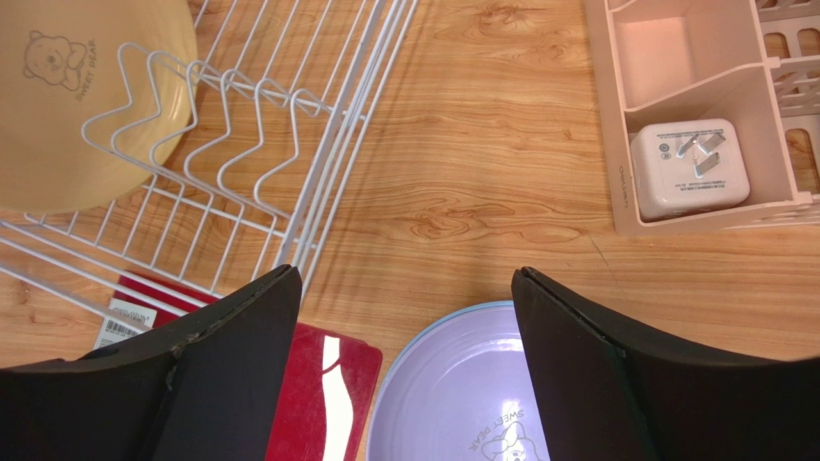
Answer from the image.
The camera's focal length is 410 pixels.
If this photo were mirrored horizontally, on which side of the white charger would the gripper appear, right or left?
Answer: right
If the image were cropped to keep only x >= width / 2, would the white charger be cut out?
Answer: no
